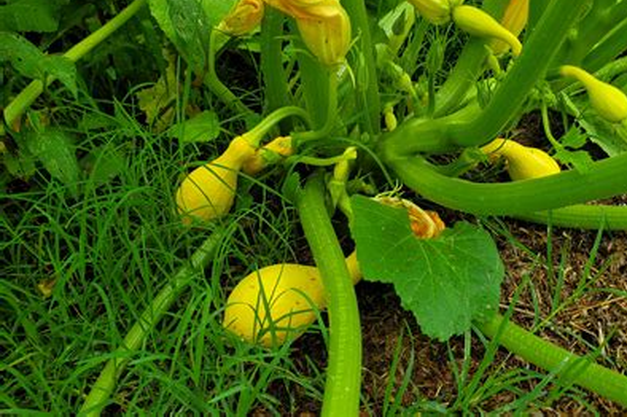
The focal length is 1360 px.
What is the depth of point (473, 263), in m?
1.351
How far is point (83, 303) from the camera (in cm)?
136.9
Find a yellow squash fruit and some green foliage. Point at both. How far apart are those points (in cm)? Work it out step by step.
Yellow squash fruit: at (279, 301), depth ~ 138.2 cm
Green foliage: at (428, 268), depth ~ 133.3 cm
Offset in the image plane ~ 15.5 cm
Depth offset = 138.2 - 133.3 = 4.9 cm
Total distance = sqrt(offset in the image plane**2 + depth offset**2) = sqrt(15.5**2 + 4.9**2) = 16.3 cm
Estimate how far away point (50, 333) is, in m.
1.373
